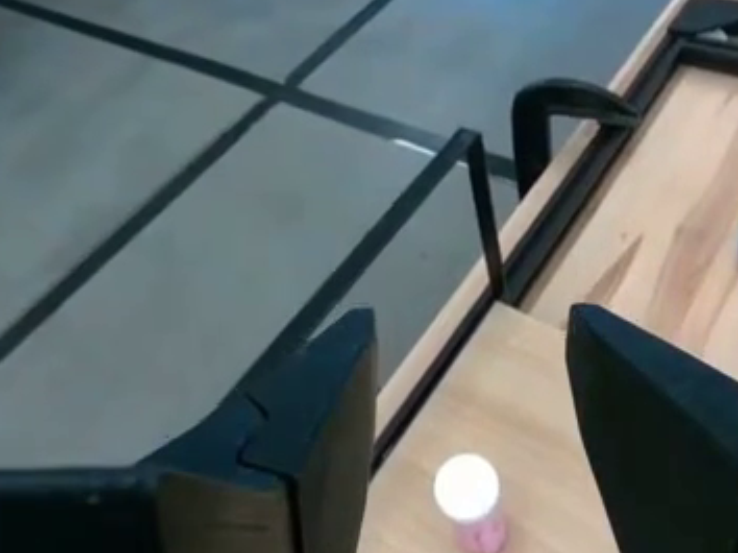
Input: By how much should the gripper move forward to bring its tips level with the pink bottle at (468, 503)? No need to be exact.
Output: 0.12 metres forward.
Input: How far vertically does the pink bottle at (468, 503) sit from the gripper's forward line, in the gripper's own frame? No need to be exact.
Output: 0.14 metres down.
